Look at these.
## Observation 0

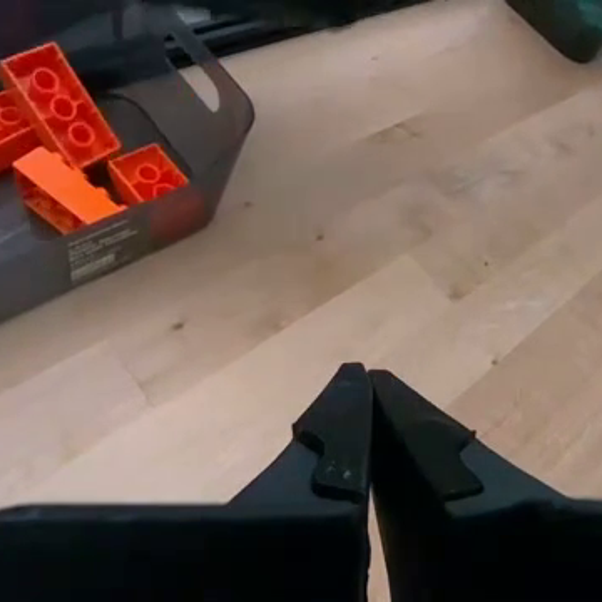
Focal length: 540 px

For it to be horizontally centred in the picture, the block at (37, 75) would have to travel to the right.
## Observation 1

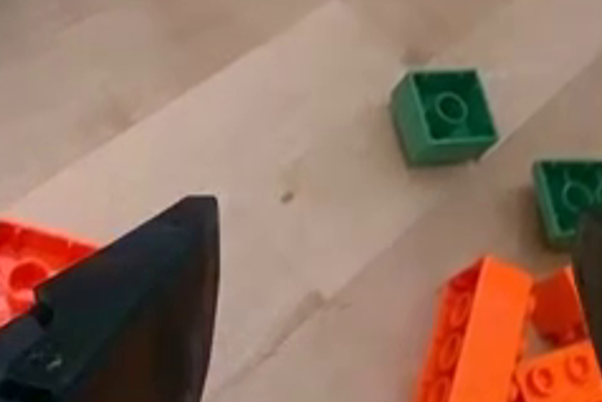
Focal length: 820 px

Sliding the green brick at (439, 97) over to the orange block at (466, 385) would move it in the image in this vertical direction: down.
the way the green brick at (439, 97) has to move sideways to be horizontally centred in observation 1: left.
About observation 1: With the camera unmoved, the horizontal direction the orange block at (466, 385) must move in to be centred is left.
